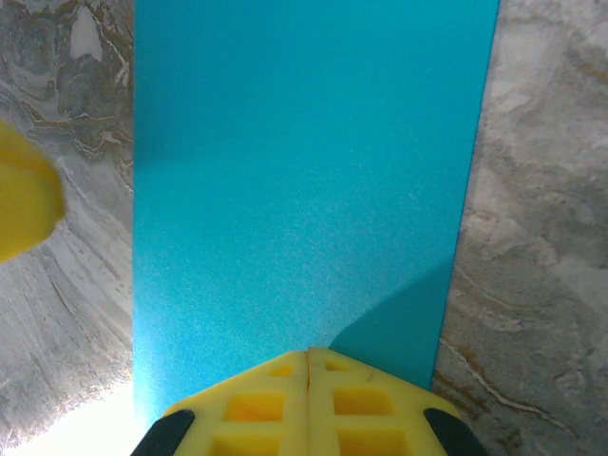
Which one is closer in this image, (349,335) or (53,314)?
(349,335)

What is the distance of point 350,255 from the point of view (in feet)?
0.279

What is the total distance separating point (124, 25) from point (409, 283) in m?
0.118

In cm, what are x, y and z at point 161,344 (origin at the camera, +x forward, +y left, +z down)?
(13.1, 5.1, 4.1)

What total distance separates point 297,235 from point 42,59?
0.460 ft

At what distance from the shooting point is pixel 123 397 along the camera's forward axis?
0.499 ft

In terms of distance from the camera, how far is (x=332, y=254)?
0.287 ft

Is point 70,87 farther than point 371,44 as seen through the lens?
Yes

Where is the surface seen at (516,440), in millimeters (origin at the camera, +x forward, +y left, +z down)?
(71, -41, 41)

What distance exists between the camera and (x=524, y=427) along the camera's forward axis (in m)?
0.070

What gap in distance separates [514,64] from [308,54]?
4.3 centimetres

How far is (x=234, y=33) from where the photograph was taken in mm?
95

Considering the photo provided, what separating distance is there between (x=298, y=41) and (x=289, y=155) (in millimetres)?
26

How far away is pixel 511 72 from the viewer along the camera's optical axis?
0.063m

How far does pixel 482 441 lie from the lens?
2.92 inches

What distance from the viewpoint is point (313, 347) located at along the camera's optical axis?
0.302 ft

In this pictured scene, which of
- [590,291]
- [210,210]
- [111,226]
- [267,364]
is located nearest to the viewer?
[590,291]

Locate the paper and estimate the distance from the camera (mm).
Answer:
(304,190), 89 mm
